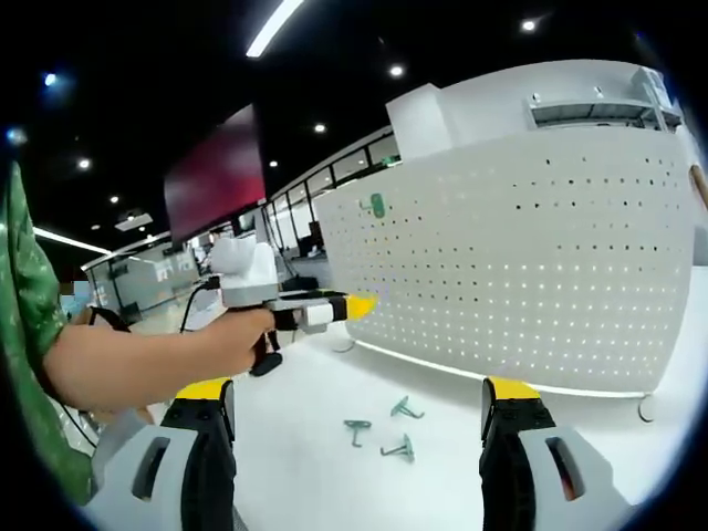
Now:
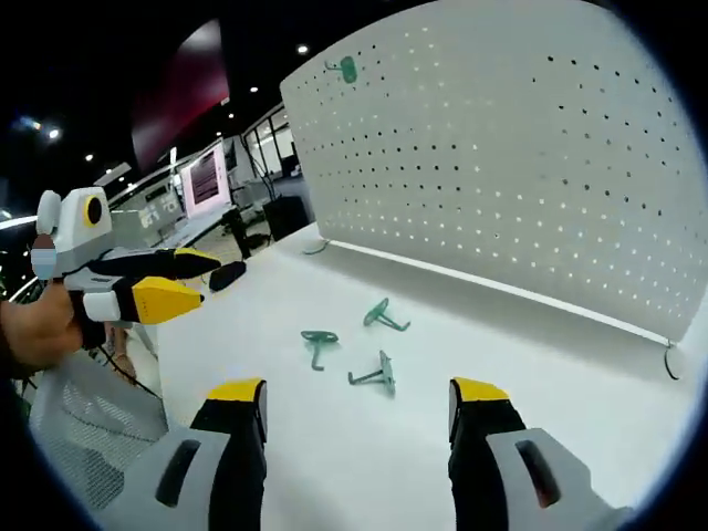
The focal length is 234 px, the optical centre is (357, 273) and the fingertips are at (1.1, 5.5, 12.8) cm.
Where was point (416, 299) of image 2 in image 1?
[429, 394]
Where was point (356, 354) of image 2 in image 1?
[385, 435]
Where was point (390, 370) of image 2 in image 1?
[411, 446]
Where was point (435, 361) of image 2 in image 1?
[446, 438]
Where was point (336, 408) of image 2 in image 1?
[371, 475]
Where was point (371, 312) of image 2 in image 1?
[396, 406]
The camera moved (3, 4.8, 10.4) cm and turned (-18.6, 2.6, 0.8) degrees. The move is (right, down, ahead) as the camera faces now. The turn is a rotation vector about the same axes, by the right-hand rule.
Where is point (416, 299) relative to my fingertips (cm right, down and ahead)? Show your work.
Match in image 1: (429, 394)
Lens distortion: too large to triangulate
Depth by eye ≈ 29.4 cm
Right of the camera = (x − centre x) × depth ÷ focal length = (416 − 357) × 29.4 ÷ 234 = 7.4 cm
Down from the camera = (y − centre y) × depth ÷ focal length = (299 − 273) × 29.4 ÷ 234 = 3.3 cm
Offset = (right, down, depth) − fingertips = (7.4, 3.3, 29.4) − (1.1, 5.5, 12.8) = (6.3, -2.2, 16.6) cm
Is that point where the fingertips would close? no
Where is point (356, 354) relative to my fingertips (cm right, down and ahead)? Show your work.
Match in image 1: (385, 435)
Lens distortion: too large to triangulate
Depth by eye ≈ 24.0 cm
Right of the camera ≈ -0.1 cm
Down from the camera ≈ 8.6 cm
Offset = (right, down, depth) − fingertips = (-0.1, 8.6, 24.0) − (1.1, 5.5, 12.8) = (-1.2, 3.1, 11.2) cm
Is that point where the fingertips would close? no
